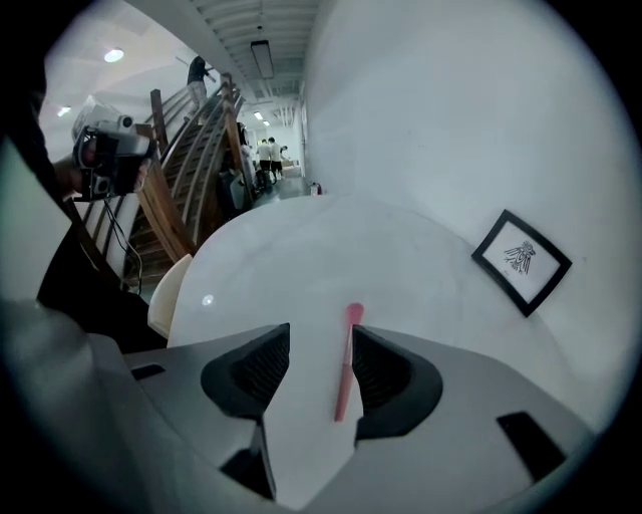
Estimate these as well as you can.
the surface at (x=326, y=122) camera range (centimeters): 114
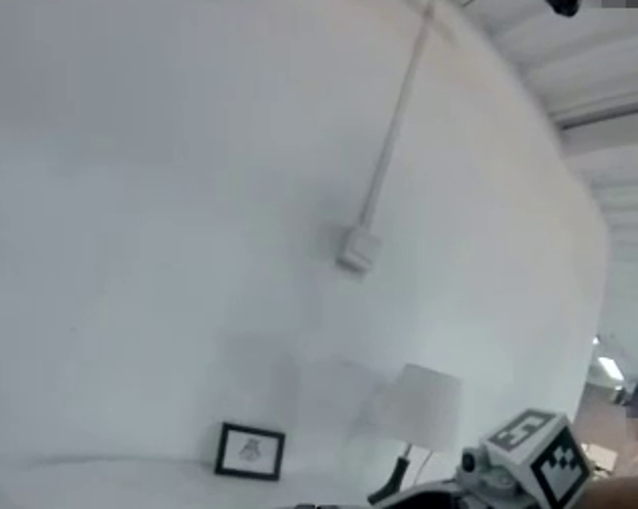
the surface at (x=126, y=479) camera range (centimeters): 36
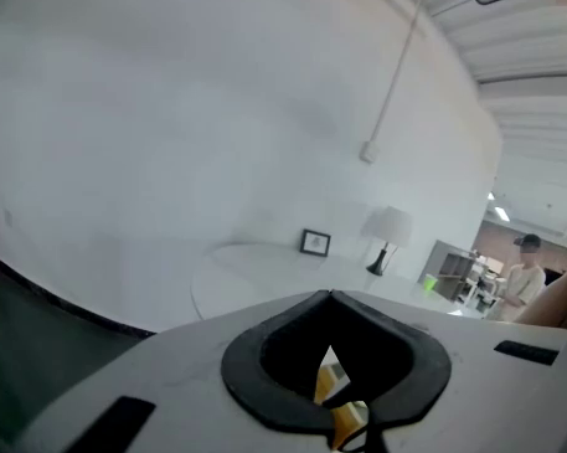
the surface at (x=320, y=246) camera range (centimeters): 92
